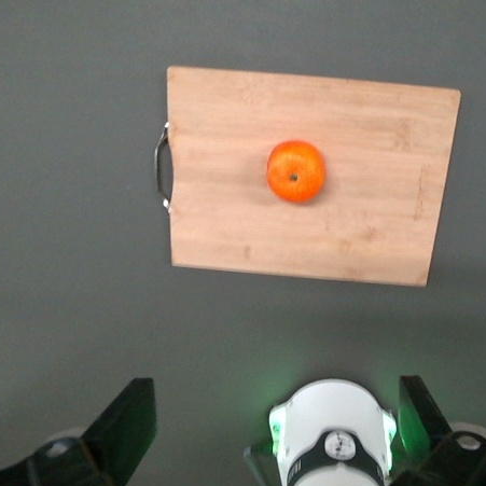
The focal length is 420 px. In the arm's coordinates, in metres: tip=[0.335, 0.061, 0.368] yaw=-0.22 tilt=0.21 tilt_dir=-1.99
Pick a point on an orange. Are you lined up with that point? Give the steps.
Orange: at (295, 174)
Going straight down, the gripper lands at: (308, 210)
Offset right in the picture ≈ -0.010 m
Offset up in the picture ≈ 0.051 m
Picture right, in the arm's axes = (cos(yaw), sin(yaw)) = (cos(-0.22), sin(-0.22)) = (0.976, -0.218)
Picture up, in the arm's axes = (-sin(yaw), cos(yaw)) = (0.218, 0.976)
Move = offset right × picture right + offset up × picture up = -0.010 × (0.976, -0.218) + 0.051 × (0.218, 0.976) = (0.001, 0.052) m
Target = tip + move = (0.335, 0.061) + (0.001, 0.052) = (0.336, 0.113) m
Distance to move = √(0.001² + 0.052²) = 0.052 m
Lined up (within 0.02 m)? 0.052 ≥ 0.02, so no
